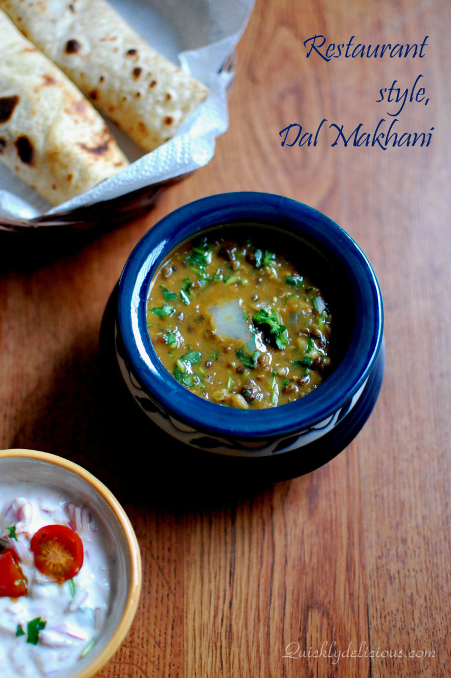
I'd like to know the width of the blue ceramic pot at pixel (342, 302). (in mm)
120
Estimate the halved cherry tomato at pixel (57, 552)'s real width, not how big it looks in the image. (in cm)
2.4
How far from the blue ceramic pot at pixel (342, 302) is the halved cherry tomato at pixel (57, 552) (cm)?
16.4
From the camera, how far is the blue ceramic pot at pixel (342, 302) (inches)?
16.6
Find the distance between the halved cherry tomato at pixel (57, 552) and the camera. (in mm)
392
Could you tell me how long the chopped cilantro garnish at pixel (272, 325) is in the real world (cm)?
2.0
